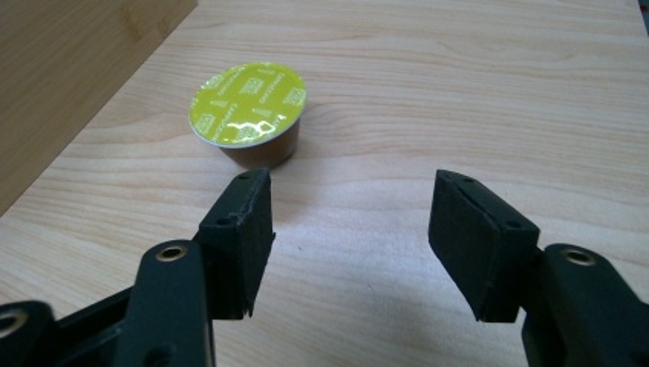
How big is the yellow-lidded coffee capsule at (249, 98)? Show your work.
True size ≈ 4.8 cm
Endpoints: (235, 161), (257, 64)
Size in the image = √((257 - 235)² + (161 - 64)²) = 99 px
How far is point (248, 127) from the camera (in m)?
0.136
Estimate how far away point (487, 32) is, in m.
0.212
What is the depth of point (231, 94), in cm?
14.8
